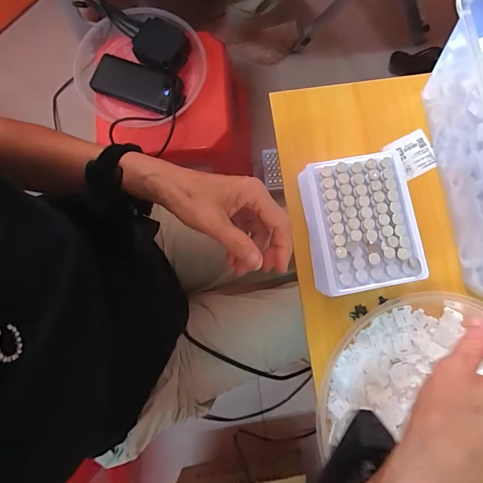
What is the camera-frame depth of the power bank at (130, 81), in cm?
65.7
